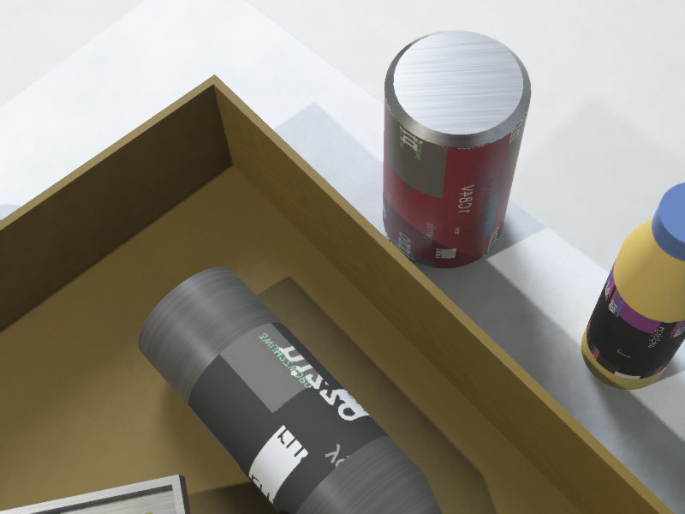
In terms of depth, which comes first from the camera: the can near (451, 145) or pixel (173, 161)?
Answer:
The can near (451, 145).
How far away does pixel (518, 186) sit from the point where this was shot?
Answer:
161.4 centimetres.
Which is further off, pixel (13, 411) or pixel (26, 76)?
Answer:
Pixel (26, 76).
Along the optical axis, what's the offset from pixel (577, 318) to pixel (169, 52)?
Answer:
9.2 centimetres.
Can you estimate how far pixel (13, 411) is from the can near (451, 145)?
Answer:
25.8 centimetres.
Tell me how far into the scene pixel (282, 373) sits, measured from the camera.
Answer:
46.1 centimetres.
